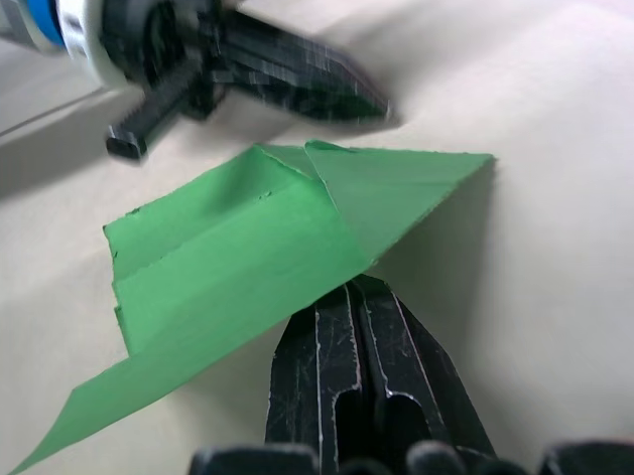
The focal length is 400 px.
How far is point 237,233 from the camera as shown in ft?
0.414

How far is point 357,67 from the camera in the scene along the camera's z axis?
148 mm

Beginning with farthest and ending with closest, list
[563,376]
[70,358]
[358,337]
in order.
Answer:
[70,358] → [563,376] → [358,337]

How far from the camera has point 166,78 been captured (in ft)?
0.472

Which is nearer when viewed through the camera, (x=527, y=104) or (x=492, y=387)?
(x=492, y=387)

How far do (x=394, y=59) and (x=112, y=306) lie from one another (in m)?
0.156

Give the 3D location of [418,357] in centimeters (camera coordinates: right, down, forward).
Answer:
(1.6, 1.9, 6.4)

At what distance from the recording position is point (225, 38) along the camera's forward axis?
0.143 meters

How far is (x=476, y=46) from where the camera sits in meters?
0.170

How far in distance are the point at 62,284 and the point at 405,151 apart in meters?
0.139

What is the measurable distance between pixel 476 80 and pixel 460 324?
10.7 centimetres

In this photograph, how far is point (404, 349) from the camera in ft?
0.211

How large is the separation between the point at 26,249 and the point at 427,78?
184 mm

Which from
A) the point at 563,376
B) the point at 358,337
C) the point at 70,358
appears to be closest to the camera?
the point at 358,337

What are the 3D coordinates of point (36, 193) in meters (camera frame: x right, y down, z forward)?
(-0.131, -0.021, 0.182)

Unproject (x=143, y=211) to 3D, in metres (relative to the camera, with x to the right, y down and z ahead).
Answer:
(-0.070, -0.010, 0.160)

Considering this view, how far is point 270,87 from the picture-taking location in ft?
0.487

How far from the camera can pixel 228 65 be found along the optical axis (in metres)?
0.148

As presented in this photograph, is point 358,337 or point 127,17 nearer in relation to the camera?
point 358,337

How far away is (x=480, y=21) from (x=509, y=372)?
0.158 metres

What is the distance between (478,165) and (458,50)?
0.070 m

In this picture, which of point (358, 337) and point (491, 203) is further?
point (491, 203)

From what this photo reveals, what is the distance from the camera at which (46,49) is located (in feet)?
0.525
